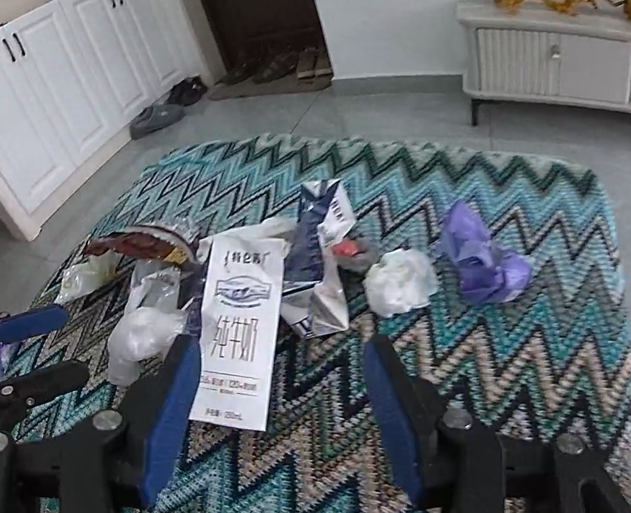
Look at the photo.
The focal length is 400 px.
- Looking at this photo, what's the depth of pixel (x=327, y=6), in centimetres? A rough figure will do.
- about 142 cm
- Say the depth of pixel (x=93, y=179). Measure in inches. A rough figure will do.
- about 69 in
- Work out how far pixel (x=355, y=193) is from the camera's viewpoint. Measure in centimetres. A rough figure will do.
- about 40 cm
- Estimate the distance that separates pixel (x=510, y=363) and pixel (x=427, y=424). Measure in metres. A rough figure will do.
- about 0.19 m
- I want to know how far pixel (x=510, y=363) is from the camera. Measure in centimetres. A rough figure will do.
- about 24 cm
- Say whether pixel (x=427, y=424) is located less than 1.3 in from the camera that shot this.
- no
